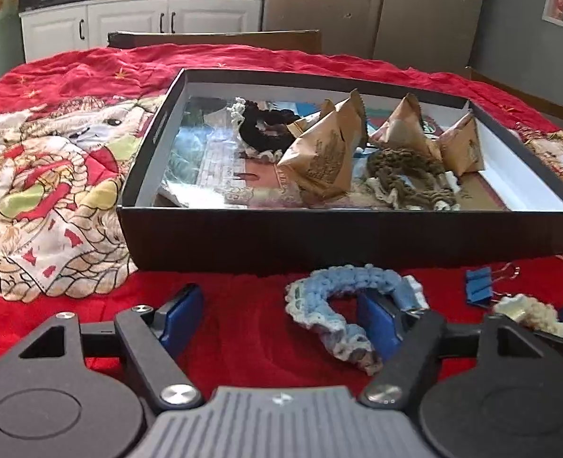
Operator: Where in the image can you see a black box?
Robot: column 359, row 239
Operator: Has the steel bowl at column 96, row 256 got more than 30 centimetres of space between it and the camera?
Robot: The camera can't see the steel bowl from here.
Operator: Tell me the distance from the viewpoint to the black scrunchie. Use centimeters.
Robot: About 25.0 centimetres.
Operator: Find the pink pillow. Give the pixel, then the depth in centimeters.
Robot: This photo doesn't show any pink pillow.
